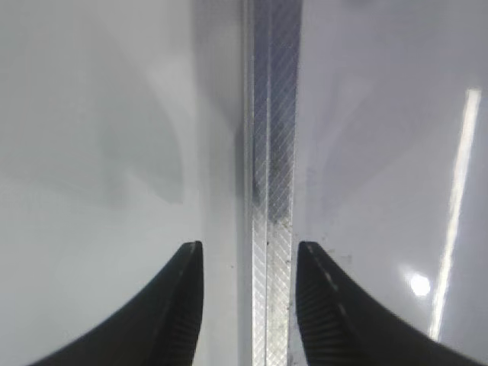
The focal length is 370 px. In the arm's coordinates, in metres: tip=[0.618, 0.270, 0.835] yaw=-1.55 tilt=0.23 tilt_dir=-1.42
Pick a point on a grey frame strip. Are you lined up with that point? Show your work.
Grey frame strip: at (271, 152)
Where the gripper would land: (228, 220)
Offset right in the picture ~ 0.016 m
Offset up in the picture ~ 0.031 m
Picture right, in the arm's axes = (cos(yaw), sin(yaw)) = (cos(-1.55), sin(-1.55)) = (0.021, -1.000)
Picture up, in the arm's axes = (-sin(yaw), cos(yaw)) = (1.000, 0.021)
Move = offset right * picture right + offset up * picture up = 0.016 * (0.021, -1.000) + 0.031 * (1.000, 0.021) = (0.031, -0.015) m
Goal = tip + move = (0.618, 0.270) + (0.031, -0.015) = (0.649, 0.255) m
Distance to move = sqrt(0.031**2 + (-0.015)**2) = 0.034 m
Lined up (within 0.02 m)? 0.034 >= 0.02, so no
